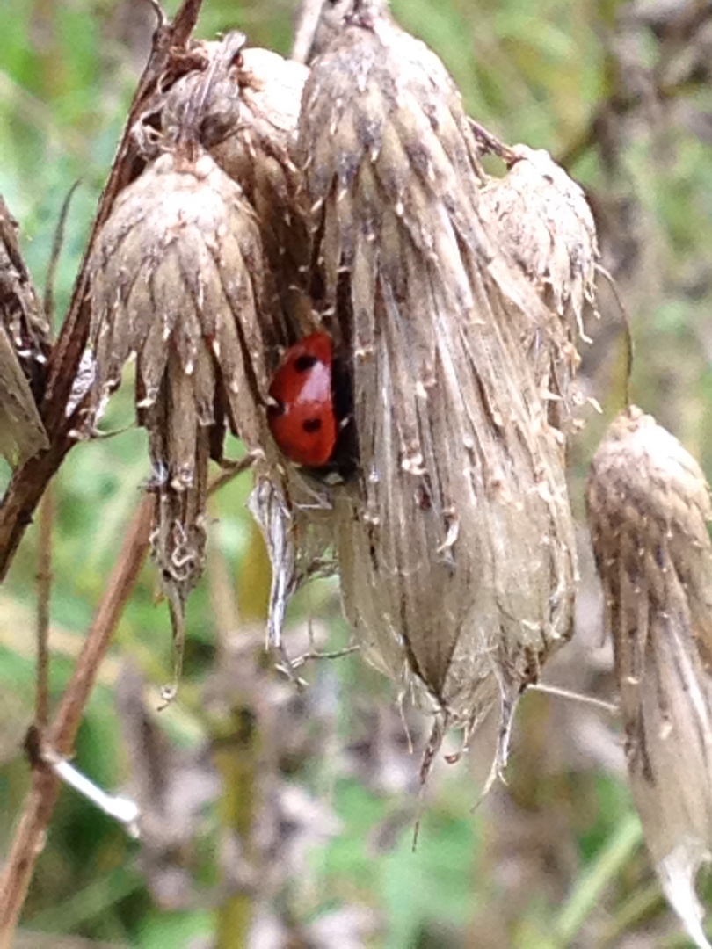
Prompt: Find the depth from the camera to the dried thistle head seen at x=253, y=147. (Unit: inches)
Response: ~3.7 inches

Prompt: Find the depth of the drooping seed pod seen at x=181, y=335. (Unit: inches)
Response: ~3.5 inches

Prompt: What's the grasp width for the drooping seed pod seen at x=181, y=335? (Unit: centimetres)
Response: ~0.7 centimetres

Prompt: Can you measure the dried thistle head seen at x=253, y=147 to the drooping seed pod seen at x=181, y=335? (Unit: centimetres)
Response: ~1.1 centimetres

